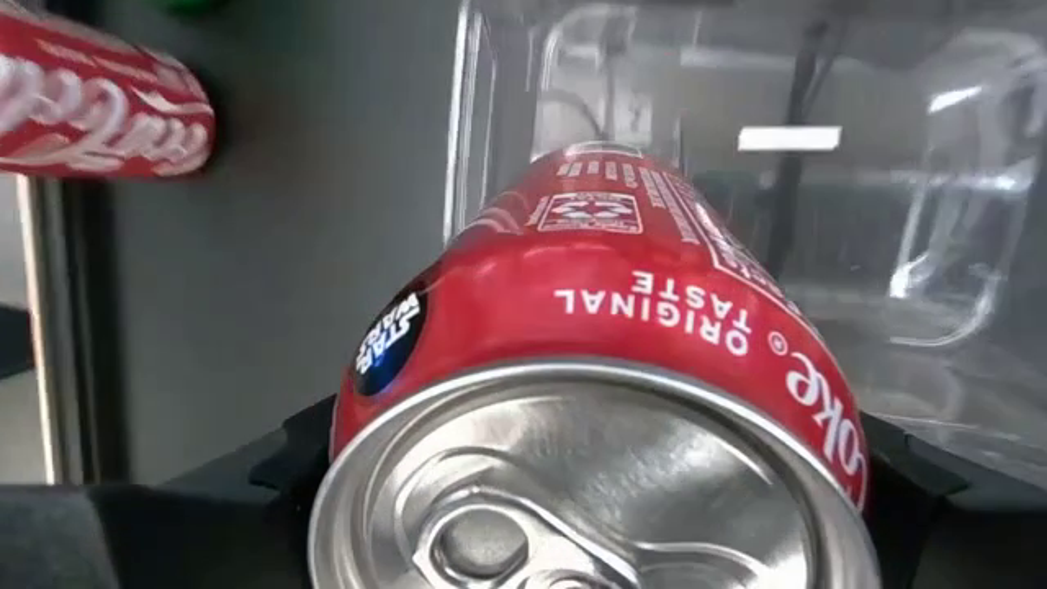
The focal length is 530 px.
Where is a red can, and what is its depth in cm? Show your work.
Position in the image: (107, 115)
Opposite edges: (107, 36), (107, 175)
Apparent span = 175 − 36 = 139 px
Physical span ≈ 5.8 cm
Depth = focal length × physical span / apparent span = 530 × 5.8 / 139 = 22.1 cm
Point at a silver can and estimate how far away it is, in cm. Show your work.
Position in the image: (579, 473)
Opposite edges: (329, 473), (830, 473)
Apparent span = 830 − 329 = 501 px
Physical span ≈ 5.3 cm
Depth = focal length × physical span / apparent span = 530 × 5.3 / 501 = 5.6 cm
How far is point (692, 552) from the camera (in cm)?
6.0
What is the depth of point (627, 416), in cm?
5.5
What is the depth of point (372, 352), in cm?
6.5
